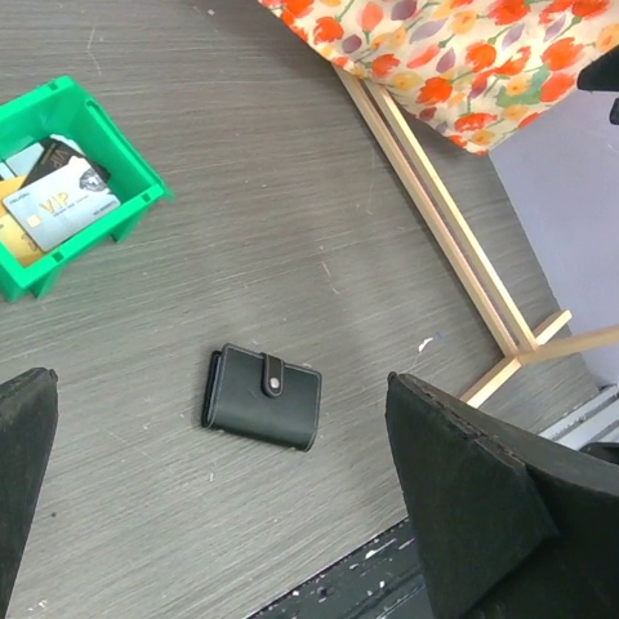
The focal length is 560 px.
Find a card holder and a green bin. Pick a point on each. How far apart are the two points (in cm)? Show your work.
Card holder: pixel (262, 400), depth: about 49.4 cm
Green bin: pixel (57, 108), depth: about 45.4 cm
Gap in the image plane: about 29.8 cm
Depth gap = 49.4 - 45.4 = 4.0 cm
Distance = sqrt(gap in the image plane^2 + depth gap^2) = sqrt(29.8^2 + 4.0^2) = 30.1 cm
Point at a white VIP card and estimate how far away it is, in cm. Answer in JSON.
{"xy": [67, 199], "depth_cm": 46.6}
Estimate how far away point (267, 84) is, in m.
0.650
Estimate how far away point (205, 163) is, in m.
0.575
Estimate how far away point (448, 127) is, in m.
0.696
